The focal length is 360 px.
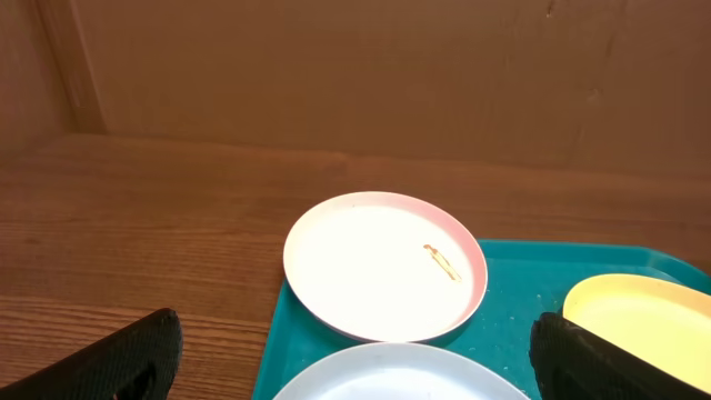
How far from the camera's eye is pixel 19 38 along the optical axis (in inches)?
20.99

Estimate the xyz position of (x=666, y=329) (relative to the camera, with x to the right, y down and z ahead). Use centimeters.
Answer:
(26.3, 10.9, 30.4)

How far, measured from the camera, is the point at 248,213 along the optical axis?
433mm

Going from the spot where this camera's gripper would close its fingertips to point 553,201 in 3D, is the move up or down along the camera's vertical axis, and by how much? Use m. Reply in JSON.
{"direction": "up", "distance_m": 0.033}

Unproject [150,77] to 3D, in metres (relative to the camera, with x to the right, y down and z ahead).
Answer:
(-0.333, -0.200, 0.576)

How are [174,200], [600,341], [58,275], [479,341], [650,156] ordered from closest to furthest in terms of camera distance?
1. [600,341]
2. [479,341]
3. [58,275]
4. [174,200]
5. [650,156]

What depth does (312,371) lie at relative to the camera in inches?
9.08

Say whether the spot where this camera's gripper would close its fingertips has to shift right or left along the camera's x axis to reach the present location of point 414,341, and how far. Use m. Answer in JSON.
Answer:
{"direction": "right", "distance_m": 0.043}

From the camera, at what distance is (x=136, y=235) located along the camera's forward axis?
386 millimetres

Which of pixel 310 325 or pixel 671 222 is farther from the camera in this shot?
pixel 671 222

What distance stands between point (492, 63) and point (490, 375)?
0.45 m

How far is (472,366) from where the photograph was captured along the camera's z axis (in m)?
0.24

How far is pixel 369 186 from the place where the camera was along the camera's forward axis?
0.51 m

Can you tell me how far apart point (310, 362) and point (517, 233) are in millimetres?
284

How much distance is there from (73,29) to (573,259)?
76.1 centimetres

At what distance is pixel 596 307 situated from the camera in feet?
1.04

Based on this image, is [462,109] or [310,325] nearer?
[310,325]

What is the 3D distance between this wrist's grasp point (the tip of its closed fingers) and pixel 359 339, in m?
0.18

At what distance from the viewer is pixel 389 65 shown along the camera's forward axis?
544 mm

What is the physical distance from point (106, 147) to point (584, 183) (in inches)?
29.77

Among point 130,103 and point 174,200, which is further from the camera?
point 130,103

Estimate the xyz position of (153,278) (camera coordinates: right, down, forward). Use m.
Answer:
(-0.188, 0.071, 0.332)

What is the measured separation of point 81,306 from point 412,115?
48.1 centimetres

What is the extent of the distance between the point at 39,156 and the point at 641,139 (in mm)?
936

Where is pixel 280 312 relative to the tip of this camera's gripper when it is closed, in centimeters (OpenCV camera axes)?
(-5.9, 5.4, 18.6)

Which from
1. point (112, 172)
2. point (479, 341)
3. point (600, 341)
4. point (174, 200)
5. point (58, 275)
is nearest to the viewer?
point (600, 341)

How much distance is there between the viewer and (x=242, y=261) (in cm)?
35.7
